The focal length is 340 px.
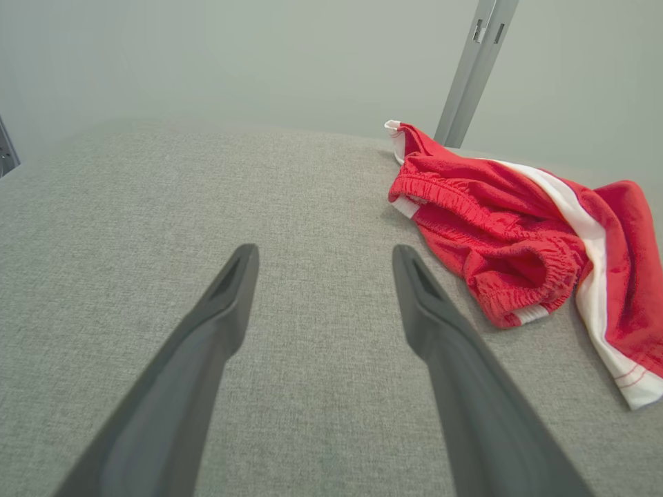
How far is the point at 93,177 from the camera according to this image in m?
0.283

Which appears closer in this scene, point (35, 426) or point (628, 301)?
point (35, 426)

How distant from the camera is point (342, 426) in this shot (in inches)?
6.48

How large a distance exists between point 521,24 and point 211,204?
703 millimetres

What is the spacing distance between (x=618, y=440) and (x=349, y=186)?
0.249m

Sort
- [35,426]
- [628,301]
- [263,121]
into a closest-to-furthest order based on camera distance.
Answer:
[35,426], [628,301], [263,121]

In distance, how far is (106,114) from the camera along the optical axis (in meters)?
0.680

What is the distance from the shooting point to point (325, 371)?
7.15 inches

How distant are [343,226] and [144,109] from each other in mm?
645

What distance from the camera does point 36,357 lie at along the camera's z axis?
0.533ft

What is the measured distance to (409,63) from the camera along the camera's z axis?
660mm

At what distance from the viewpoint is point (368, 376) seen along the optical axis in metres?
0.183

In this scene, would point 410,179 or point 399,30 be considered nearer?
point 410,179

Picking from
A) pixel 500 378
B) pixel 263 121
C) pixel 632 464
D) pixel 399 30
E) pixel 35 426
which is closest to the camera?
pixel 500 378

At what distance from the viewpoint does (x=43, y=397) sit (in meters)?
0.151

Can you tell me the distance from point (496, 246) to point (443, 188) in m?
0.055

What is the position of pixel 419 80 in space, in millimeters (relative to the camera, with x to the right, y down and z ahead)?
(180, -344, 681)

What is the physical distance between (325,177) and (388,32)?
467mm

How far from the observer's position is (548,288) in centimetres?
19.5

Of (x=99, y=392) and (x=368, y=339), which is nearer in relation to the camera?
(x=99, y=392)

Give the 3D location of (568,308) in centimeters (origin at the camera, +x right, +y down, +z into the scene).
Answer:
(16.2, 4.1, 23.6)

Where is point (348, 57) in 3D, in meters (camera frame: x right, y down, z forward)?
(0.034, -0.375, 0.647)

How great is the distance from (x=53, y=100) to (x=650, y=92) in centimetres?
127.7
